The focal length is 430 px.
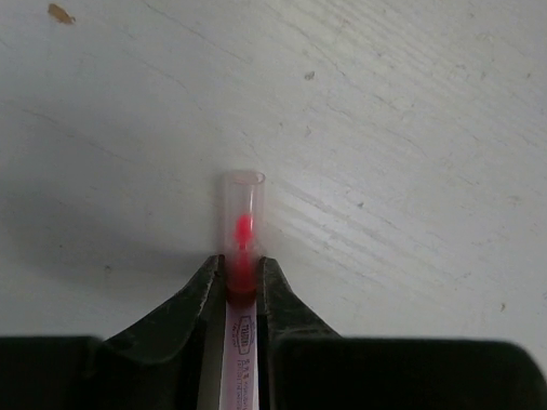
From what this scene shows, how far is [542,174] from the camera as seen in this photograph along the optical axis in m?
0.152

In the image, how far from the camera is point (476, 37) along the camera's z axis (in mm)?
130

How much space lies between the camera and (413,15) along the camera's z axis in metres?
0.125

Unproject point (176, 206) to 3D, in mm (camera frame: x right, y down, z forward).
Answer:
(-32, 0, 138)

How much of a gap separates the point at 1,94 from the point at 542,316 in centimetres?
21.4

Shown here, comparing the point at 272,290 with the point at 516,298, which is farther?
the point at 516,298

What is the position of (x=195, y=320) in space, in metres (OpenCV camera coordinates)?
(-0.016, 0.024, 0.087)

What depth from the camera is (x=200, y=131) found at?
13.0 centimetres

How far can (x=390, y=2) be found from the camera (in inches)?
4.85

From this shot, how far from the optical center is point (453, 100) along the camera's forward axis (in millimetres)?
137

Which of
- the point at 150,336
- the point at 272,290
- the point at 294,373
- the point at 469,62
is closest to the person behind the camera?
the point at 294,373

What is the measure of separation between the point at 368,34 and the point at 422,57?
0.019 meters

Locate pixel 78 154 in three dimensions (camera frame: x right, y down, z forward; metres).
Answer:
(-0.060, -0.016, 0.128)

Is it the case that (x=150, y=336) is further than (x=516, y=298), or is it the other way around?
(x=516, y=298)

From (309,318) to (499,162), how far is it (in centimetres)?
9.9

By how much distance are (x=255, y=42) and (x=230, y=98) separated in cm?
1.7

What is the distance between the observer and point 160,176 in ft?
0.439

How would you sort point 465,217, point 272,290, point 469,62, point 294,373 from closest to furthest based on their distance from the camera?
point 294,373 < point 272,290 < point 469,62 < point 465,217

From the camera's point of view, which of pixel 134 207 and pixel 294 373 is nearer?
pixel 294 373

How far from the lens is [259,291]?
11.8 centimetres

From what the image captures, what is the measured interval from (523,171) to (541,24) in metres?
0.047

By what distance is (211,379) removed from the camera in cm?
9.9

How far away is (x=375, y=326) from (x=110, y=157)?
0.117 m
